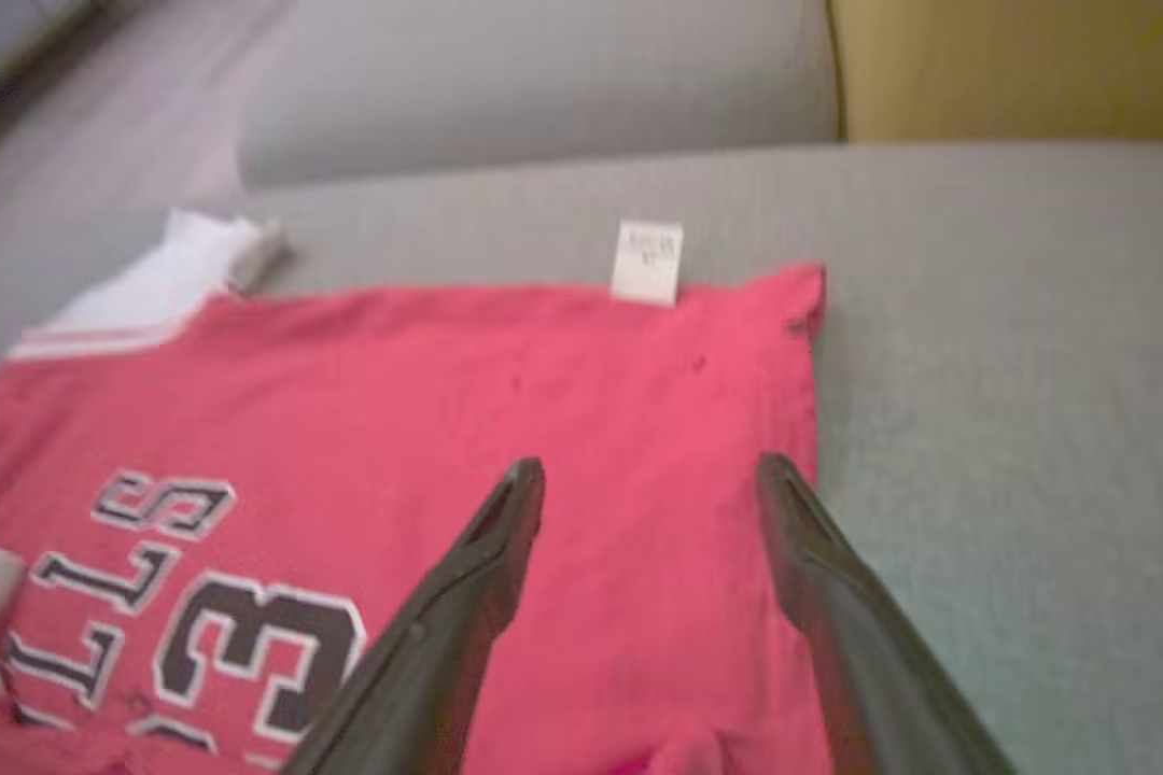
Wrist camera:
Operator: Where is the white label located with respect to the camera? Answer as x, y, z in mm, with axes x forward, y left, z up.
Robot: (213, -3, 77)
